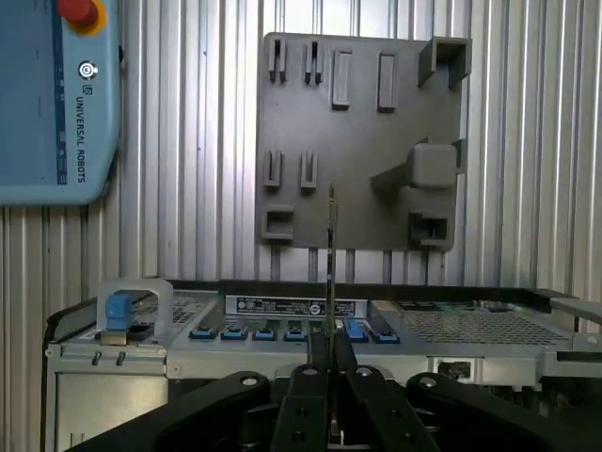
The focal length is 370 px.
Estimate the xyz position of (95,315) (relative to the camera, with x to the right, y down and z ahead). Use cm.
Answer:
(-14.4, 6.0, 25.8)

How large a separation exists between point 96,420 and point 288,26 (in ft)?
1.25

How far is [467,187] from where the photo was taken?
392mm

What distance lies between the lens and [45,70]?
340 mm

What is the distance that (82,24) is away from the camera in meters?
0.33

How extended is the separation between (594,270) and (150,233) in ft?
1.56

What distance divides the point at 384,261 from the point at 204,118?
24.0 centimetres

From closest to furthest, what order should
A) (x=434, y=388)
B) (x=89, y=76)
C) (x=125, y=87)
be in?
(x=434, y=388) → (x=89, y=76) → (x=125, y=87)

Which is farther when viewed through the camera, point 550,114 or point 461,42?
point 550,114

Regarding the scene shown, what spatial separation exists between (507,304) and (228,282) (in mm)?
282

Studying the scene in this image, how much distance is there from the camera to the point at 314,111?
378 millimetres

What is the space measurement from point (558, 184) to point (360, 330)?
0.982 ft

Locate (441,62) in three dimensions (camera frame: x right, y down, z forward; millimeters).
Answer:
(145, -173, 378)

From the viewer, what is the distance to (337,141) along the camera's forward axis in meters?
0.38

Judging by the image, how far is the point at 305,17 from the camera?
38.2 cm

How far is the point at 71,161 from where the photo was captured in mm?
343

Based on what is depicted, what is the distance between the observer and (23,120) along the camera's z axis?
0.34 metres

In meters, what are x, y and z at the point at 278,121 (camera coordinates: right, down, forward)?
(-0.022, -0.111, 0.378)

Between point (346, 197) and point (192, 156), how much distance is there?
0.539ft

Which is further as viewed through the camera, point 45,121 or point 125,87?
point 125,87

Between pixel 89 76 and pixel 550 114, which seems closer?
pixel 89 76

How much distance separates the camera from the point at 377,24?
0.38 meters

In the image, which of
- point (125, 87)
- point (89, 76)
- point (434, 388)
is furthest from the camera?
point (125, 87)
